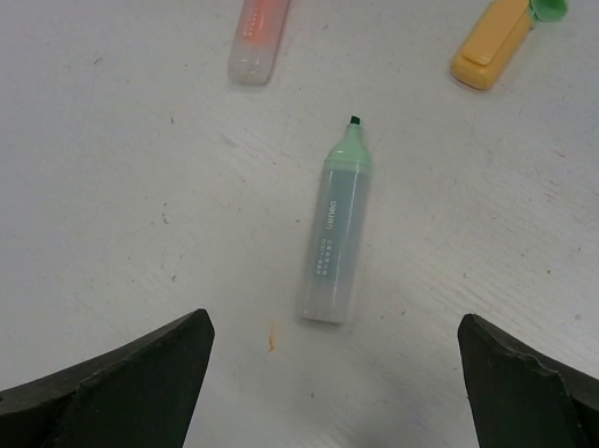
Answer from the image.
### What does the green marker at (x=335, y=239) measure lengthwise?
~104 millimetres

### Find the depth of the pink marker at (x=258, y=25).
~239 millimetres

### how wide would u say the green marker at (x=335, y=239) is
~25 millimetres

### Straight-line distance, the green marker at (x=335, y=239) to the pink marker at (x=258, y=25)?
~127 millimetres

